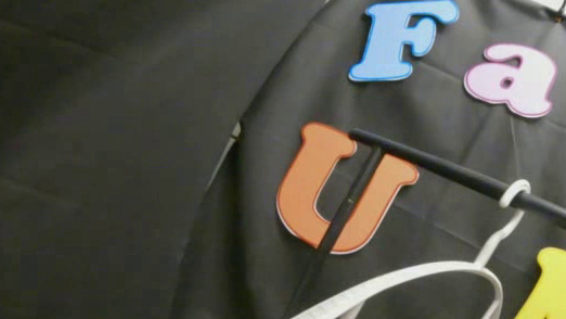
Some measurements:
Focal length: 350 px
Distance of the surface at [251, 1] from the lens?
32.9 inches
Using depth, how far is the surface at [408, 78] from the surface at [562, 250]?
23.3 inches
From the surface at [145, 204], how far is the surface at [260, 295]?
14.7 inches
